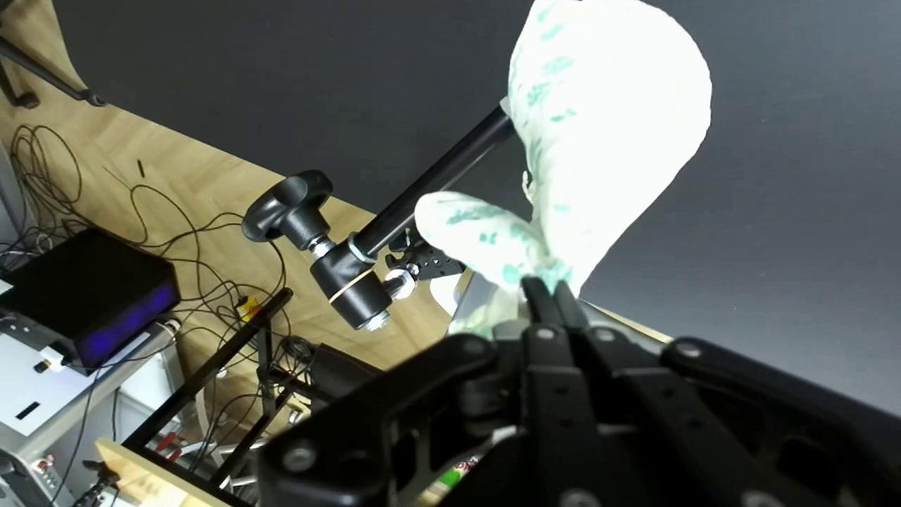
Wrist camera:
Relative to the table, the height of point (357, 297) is 24 centimetres.
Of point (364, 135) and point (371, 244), point (364, 135) is lower.
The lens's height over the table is 47 centimetres.
